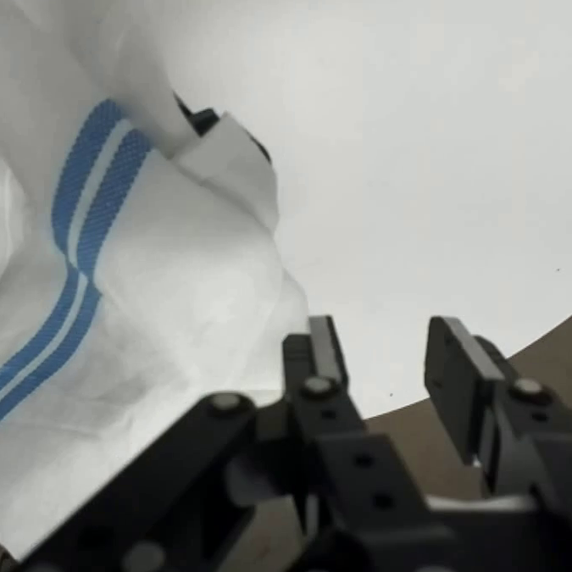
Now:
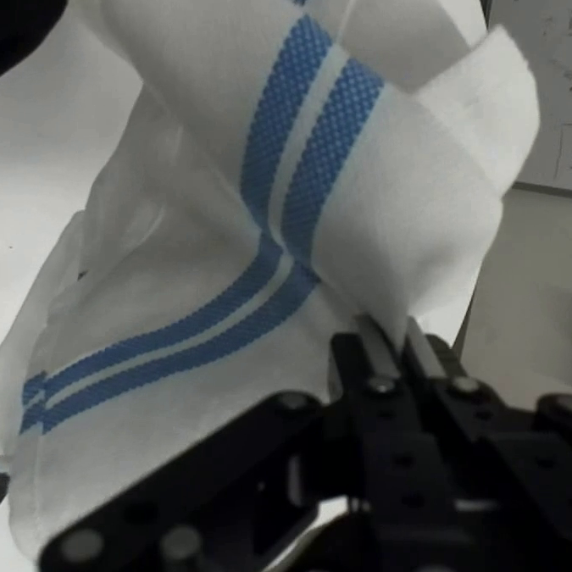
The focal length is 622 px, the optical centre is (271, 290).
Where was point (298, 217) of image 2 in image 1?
moved
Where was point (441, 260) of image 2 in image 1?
moved
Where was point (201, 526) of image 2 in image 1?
on the gripper
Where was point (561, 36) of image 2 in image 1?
out of view
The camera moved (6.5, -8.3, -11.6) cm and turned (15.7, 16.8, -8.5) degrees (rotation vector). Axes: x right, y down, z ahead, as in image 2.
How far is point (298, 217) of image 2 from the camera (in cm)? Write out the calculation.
Same point in image 1: it moved, so can't triangulate
Estimated depth ≈ 16.4 cm
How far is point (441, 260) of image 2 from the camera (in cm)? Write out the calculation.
Same point in image 1: it moved, so can't triangulate
Estimated depth ≈ 15.7 cm
